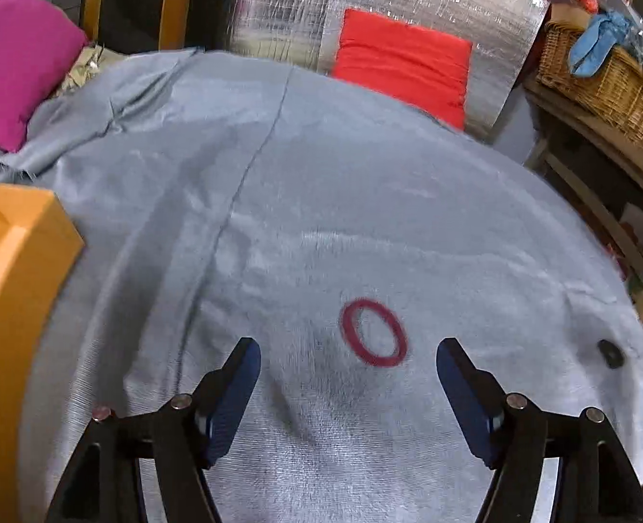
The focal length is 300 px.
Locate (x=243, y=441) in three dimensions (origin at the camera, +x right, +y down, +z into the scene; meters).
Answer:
(-0.048, 0.104, 0.147)

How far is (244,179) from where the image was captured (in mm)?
324

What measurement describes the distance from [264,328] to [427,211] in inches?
9.46

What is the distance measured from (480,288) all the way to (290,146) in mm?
311

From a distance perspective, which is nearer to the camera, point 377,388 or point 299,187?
point 377,388

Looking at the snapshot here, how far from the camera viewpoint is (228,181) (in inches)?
12.38

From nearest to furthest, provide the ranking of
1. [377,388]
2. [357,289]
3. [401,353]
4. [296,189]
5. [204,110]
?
1. [377,388]
2. [401,353]
3. [357,289]
4. [296,189]
5. [204,110]

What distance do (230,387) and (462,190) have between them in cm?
42.4

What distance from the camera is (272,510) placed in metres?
0.12

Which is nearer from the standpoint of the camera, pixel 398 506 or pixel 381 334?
pixel 398 506

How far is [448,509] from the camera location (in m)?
0.13

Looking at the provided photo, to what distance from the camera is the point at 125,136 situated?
1.218 ft

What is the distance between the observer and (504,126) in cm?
87.3

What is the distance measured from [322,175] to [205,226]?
0.16 meters

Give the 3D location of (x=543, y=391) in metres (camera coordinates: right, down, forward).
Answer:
(0.192, 0.115, 0.187)

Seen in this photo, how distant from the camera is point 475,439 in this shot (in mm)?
66

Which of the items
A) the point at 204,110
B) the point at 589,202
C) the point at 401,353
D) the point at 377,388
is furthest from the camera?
the point at 589,202

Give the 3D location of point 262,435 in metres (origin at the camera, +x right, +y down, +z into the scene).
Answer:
(-0.037, 0.102, 0.151)

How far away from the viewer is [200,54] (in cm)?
48.3

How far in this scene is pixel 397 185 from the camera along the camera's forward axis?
373 mm

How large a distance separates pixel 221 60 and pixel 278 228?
46.7 cm

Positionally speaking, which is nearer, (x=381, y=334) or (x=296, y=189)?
(x=381, y=334)

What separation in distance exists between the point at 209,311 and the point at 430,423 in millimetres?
174
